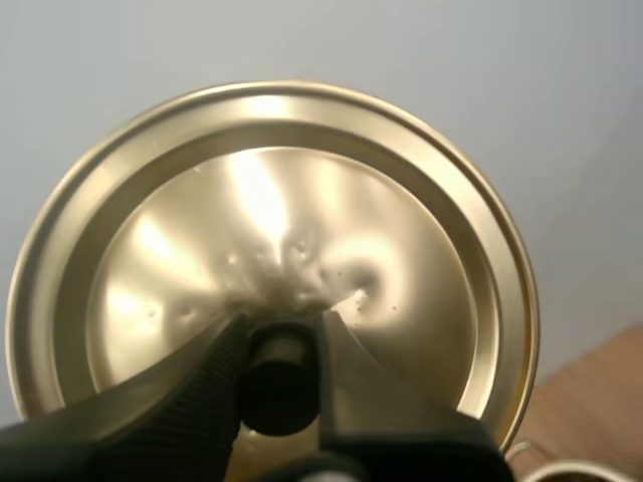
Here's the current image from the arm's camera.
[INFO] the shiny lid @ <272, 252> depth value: 13.4 cm
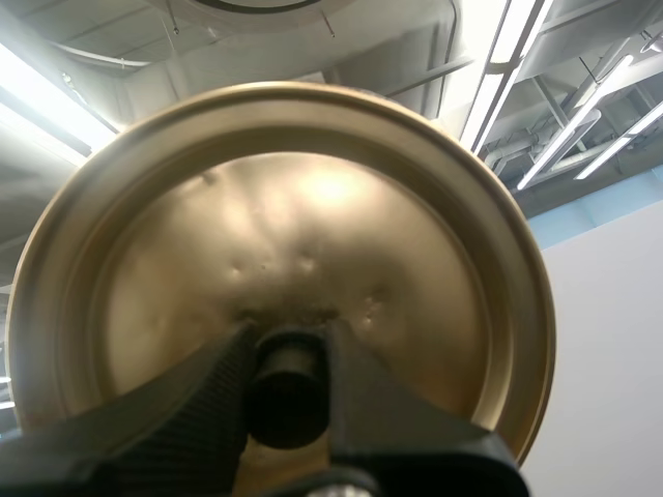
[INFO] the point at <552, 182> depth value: 472.3 cm
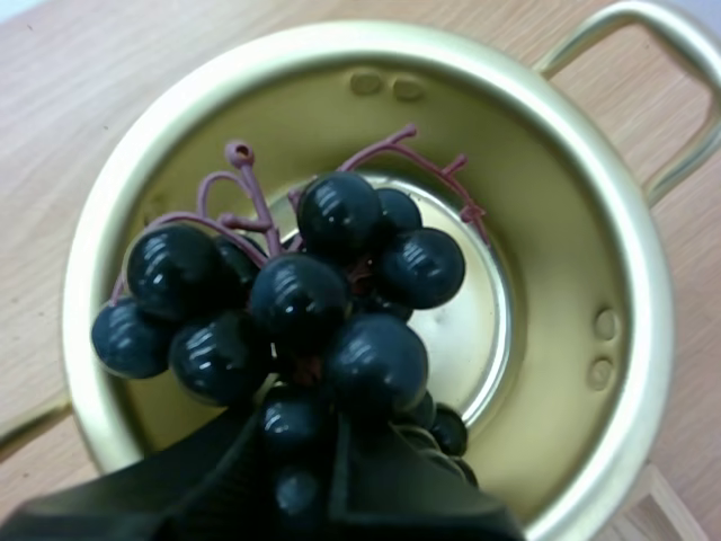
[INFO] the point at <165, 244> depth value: 8.9 cm
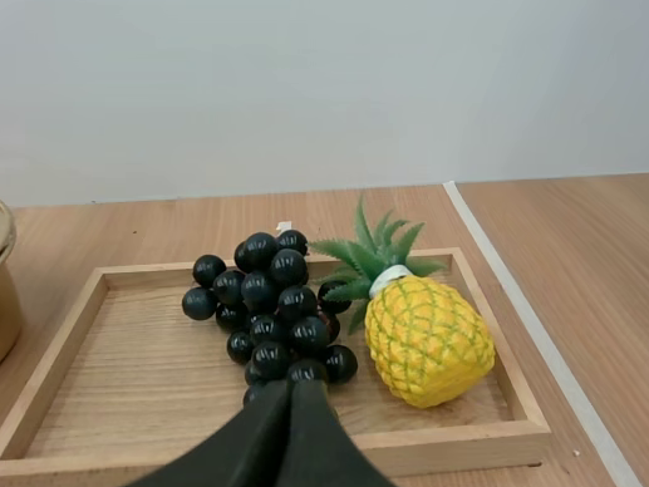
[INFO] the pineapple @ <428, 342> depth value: 23.0 cm
